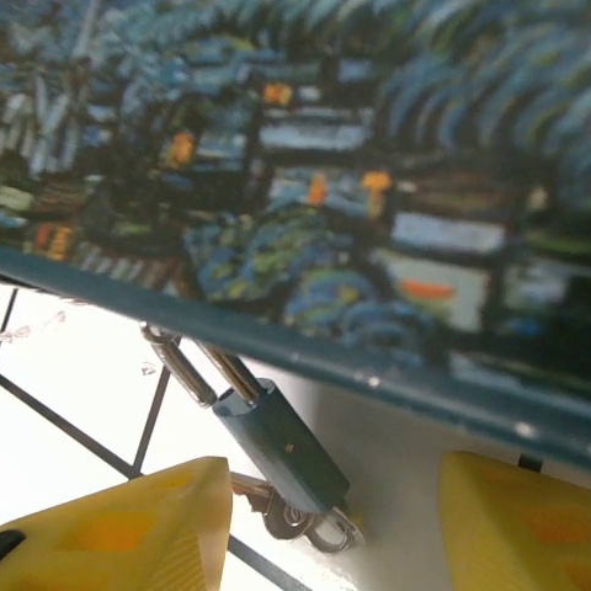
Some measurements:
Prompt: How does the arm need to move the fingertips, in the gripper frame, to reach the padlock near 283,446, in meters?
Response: Left: 0.009 m, then up: 0.010 m, then back: 0.002 m.

